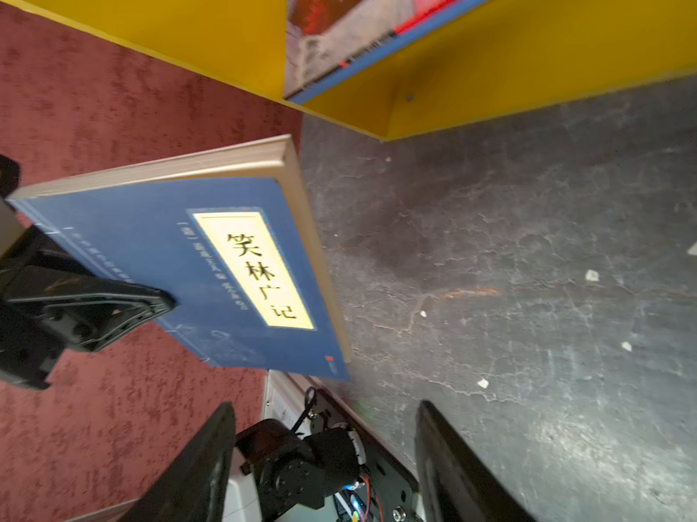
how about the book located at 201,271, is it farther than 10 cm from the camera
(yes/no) yes
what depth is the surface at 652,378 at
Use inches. about 7.7 in
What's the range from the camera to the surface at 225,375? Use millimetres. about 595 mm
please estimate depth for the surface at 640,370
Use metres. about 0.198 m
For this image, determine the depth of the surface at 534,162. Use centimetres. about 24.7 cm
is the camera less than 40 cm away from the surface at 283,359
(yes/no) yes
